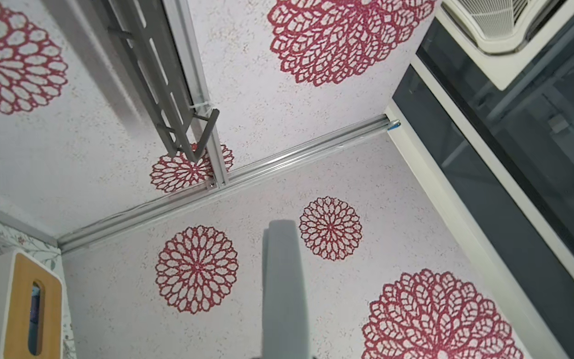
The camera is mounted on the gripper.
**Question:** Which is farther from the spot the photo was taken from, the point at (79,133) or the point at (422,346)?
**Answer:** The point at (422,346).

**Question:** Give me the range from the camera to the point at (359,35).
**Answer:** Roughly 24.9 inches.

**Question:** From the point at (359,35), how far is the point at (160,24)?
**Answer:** Roughly 15.4 inches.

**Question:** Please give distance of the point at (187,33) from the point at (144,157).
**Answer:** Roughly 12.4 inches.

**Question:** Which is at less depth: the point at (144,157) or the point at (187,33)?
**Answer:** The point at (187,33).

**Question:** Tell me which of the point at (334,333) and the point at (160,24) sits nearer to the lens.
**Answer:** The point at (160,24).

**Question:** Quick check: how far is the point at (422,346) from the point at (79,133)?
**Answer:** Roughly 33.1 inches.

